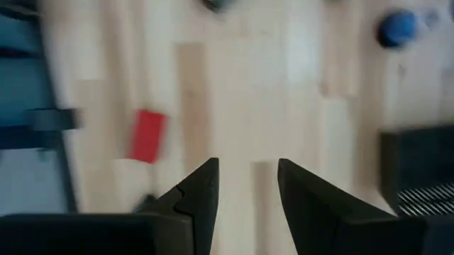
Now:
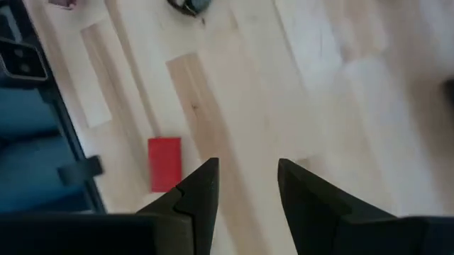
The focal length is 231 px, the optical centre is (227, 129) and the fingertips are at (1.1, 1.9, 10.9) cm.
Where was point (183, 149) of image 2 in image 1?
[169, 127]
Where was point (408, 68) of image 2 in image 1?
[362, 116]
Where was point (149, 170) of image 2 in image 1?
[131, 138]
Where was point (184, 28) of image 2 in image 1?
[200, 18]
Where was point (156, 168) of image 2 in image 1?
[139, 138]
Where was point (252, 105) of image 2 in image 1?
[239, 106]
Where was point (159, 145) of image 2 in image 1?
[149, 118]
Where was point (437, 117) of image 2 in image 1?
[368, 157]
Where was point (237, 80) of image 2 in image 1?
[233, 81]
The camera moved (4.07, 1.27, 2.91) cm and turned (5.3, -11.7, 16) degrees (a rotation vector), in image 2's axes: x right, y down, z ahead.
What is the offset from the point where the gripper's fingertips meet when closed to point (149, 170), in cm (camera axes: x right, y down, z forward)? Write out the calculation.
Same point in image 1: (131, 138)
Lens distortion: small
Corrected for the turn = (131, 138) rotated by (-5.3, 11.7, -16) degrees = (190, 177)
Shift in x = 190 - 149 = 41 px
Pixels from centre = 190 - 227 = -37 px
Depth = (focal length * move right - pixels from centre * move ahead) / shift = (231 * 4.07 - (-37) * 2.91) / 41 = (940.17 - (-107.67)) / 41 = 1047.84 / 41 = 25.6 cm
Right of the camera = (x - centre x) * depth / focal length = (149 - 227) * 25.6 / 231 = -8.6 cm
Down from the camera = (y - centre y) * depth / focal length = (170 - 129) * 25.6 / 231 = 4.5 cm
From the fingertips = (right, down, depth) - fingertips = (-8.6, 4.5, 25.6) - (1.1, 1.9, 10.9) = (-9.7, 2.6, 14.7) cm
Between the fingers? no
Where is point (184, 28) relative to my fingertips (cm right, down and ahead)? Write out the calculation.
Same point in image 1: (200, 18)
Lens distortion: small
Corrected for the turn = (200, 18) rotated by (-5.3, 11.7, -16) degrees = (222, 49)
Shift in x = 222 - 184 = 38 px
Pixels from centre = 222 - 227 = -5 px
Depth = (focal length * move right - pixels from centre * move ahead) / shift = (231 * 4.07 - (-5) * 2.91) / 38 = (940.17 - (-14.55)) / 38 = 954.72 / 38 = 25.1 cm
Right of the camera = (x - centre x) * depth / focal length = (184 - 227) * 25.1 / 231 = -4.7 cm
Down from the camera = (y - centre y) * depth / focal length = (28 - 129) * 25.1 / 231 = -11.0 cm
From the fingertips = (right, down, depth) - fingertips = (-4.7, -11.0, 25.1) - (1.1, 1.9, 10.9) = (-5.8, -12.9, 14.2) cm
Between the fingers? no
